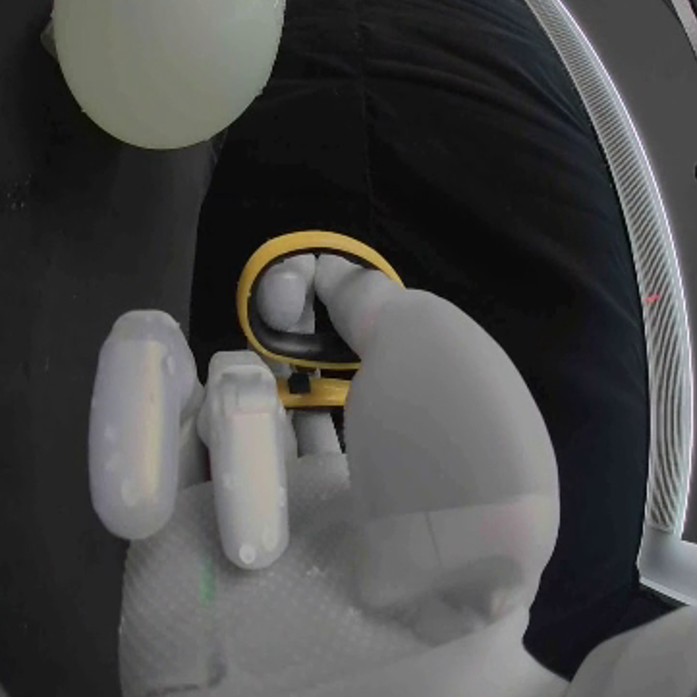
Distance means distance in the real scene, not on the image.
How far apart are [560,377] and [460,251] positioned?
1.629ft

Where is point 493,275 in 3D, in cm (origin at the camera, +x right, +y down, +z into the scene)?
(43.9, -17.3, 71.0)

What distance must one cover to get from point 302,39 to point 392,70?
37.3 cm

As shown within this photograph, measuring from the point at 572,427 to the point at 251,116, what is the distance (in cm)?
133.8

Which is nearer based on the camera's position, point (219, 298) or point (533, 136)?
point (219, 298)

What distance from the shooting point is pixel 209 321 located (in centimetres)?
59.1

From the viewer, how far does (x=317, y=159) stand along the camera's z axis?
2.197ft

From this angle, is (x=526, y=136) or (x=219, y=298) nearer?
(x=219, y=298)

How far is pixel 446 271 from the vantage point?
689mm

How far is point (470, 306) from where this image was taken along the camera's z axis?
27.10 inches

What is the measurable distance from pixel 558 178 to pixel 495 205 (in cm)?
46.1

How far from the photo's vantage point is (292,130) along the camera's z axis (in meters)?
0.670

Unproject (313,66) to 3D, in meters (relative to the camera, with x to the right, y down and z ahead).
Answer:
(-0.122, -0.800, 0.712)

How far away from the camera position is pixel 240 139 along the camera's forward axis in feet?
2.124

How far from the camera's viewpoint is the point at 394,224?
68.0cm

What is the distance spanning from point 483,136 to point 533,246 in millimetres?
376

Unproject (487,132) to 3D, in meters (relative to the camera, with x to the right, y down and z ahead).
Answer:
(0.531, -0.646, 0.773)

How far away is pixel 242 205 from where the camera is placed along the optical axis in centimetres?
62.9

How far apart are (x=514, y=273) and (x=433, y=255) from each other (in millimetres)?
295

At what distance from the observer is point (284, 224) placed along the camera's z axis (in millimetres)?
637
